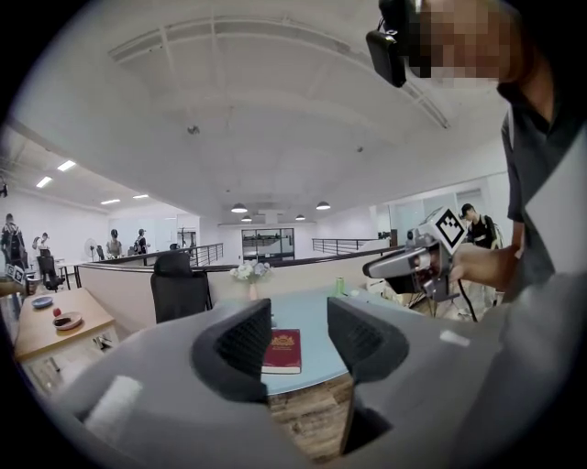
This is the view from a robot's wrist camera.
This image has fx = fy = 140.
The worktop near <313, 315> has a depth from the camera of 0.760 meters.
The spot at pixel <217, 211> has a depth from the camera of 5.616 meters.
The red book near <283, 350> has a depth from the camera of 0.444 meters.
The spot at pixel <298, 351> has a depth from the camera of 0.439 meters.
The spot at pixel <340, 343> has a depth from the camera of 0.071 meters.
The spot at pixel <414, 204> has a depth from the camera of 3.960 meters.
